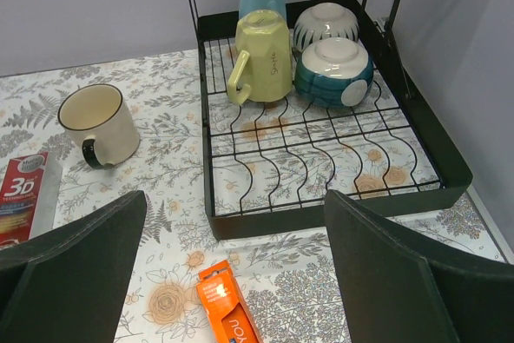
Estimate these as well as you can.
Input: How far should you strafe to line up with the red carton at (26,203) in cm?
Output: left 27 cm
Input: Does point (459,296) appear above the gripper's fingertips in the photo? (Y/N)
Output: N
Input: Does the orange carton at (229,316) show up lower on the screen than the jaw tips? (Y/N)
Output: Y
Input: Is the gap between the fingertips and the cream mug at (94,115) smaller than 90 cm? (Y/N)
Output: Y
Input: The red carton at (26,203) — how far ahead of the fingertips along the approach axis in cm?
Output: 15 cm
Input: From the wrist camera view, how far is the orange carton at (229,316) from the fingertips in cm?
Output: 24 cm
